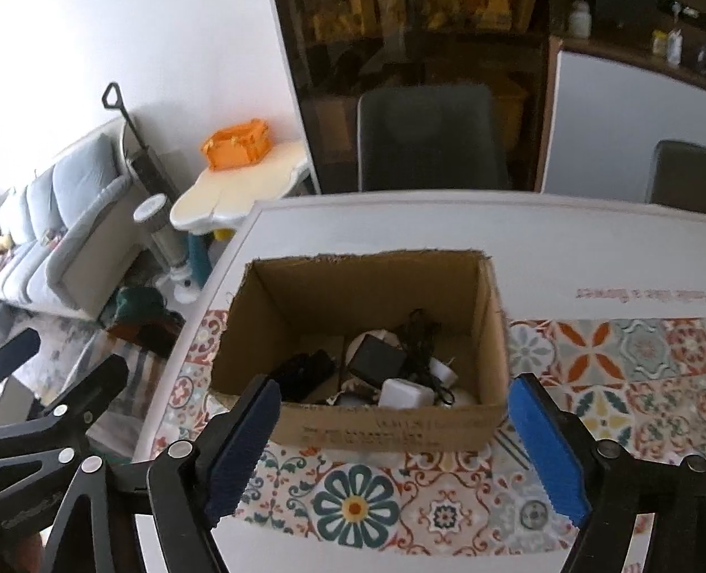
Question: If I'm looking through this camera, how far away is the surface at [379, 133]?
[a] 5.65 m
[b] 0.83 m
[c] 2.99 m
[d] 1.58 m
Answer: b

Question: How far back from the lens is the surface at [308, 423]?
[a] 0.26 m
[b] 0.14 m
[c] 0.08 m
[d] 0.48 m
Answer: a

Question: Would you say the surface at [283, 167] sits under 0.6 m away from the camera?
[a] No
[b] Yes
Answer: a

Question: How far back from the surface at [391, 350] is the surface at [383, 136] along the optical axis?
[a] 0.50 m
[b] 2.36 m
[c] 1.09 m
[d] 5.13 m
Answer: a

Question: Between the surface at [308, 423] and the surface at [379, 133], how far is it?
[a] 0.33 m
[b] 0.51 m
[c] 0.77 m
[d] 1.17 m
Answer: c

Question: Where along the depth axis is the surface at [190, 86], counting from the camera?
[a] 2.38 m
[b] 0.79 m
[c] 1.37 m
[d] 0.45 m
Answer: c

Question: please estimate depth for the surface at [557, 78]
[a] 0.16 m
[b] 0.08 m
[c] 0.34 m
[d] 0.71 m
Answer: d

